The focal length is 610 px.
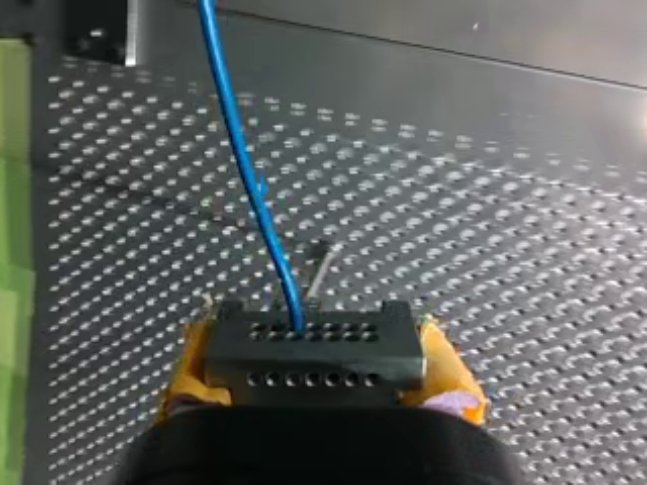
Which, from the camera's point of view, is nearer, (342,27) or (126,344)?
(342,27)

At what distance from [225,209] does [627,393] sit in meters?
0.341

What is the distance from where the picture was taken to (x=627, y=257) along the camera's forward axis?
0.442 metres

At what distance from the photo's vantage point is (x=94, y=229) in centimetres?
50.5

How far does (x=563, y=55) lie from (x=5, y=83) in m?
0.411

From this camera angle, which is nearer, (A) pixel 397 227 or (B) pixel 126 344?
(A) pixel 397 227

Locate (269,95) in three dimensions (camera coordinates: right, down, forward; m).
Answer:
(-0.039, -0.107, 0.446)

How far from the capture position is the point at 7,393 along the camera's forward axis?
58.0 centimetres

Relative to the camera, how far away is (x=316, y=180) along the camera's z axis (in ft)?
1.509

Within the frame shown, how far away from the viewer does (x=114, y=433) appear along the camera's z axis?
0.574m

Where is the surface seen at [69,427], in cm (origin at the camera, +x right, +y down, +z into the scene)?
(-24.6, 18.0, 58.1)

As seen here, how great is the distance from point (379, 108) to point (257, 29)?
0.333 ft

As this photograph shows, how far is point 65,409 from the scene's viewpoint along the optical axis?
0.574 metres

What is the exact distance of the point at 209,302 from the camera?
1.646 feet

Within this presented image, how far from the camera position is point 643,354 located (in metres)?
0.461

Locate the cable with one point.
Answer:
(247, 160)

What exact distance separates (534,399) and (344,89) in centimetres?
28.4
